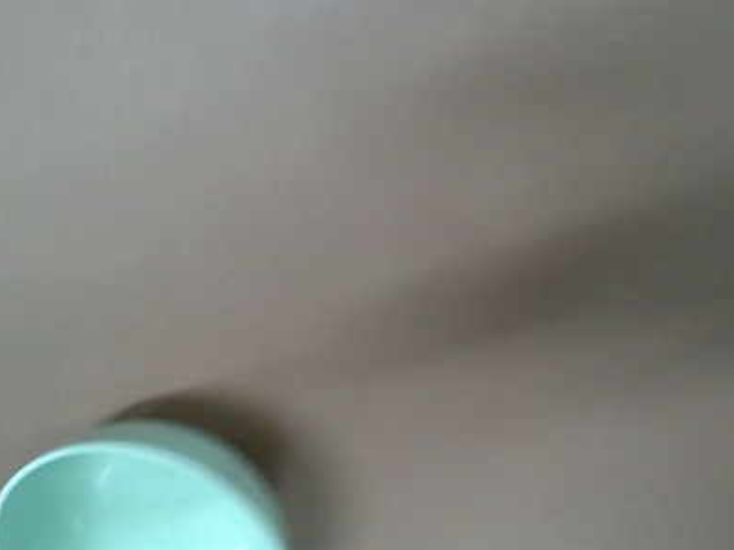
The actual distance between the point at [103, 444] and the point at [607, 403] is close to 0.214 m.
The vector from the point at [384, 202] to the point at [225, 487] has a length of 0.134 m.
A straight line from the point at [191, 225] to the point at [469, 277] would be 0.117 m long.
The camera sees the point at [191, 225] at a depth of 0.305 m.
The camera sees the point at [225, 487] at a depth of 0.295 m.
